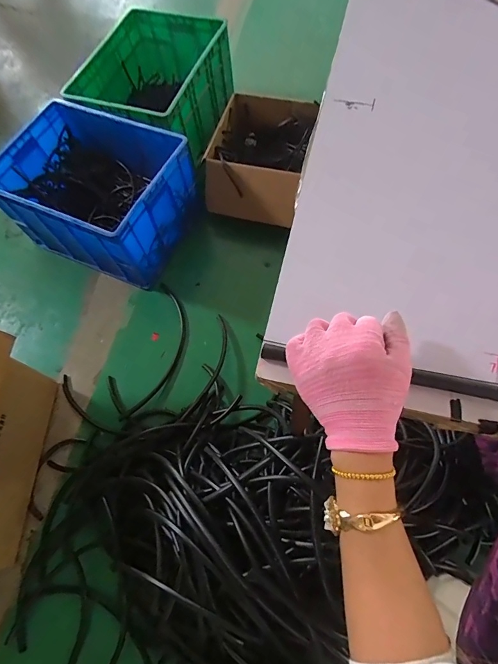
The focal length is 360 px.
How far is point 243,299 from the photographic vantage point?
3.906ft

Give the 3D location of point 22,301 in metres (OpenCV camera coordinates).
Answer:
(-0.754, -0.095, 1.234)

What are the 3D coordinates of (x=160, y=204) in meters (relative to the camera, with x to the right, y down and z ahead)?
(-0.265, -0.379, 1.127)

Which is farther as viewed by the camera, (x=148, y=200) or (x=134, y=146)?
(x=134, y=146)

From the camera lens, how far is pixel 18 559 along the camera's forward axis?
88.1cm

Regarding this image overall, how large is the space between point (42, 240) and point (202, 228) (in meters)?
0.554

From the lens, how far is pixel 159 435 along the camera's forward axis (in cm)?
91.6

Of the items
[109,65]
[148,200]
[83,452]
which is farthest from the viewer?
[109,65]

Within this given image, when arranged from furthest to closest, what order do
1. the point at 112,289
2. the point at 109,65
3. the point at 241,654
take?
1. the point at 109,65
2. the point at 112,289
3. the point at 241,654

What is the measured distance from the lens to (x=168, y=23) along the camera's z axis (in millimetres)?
1511

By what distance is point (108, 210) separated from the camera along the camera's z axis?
1264 mm

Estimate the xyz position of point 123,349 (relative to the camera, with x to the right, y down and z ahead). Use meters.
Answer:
(-0.384, 0.060, 1.112)

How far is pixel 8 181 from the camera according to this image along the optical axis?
1209 millimetres

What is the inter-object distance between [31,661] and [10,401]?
605mm

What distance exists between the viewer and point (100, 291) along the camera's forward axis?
1184 millimetres

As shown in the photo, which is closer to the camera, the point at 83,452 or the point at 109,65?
the point at 83,452

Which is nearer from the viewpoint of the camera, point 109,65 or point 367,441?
point 367,441

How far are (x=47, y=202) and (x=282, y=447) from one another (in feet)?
3.781

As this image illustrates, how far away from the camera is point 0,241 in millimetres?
1325

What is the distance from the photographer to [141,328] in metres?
1.136

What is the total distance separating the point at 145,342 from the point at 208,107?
943mm

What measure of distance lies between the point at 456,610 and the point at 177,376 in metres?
0.818

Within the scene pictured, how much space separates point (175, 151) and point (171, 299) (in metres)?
0.442
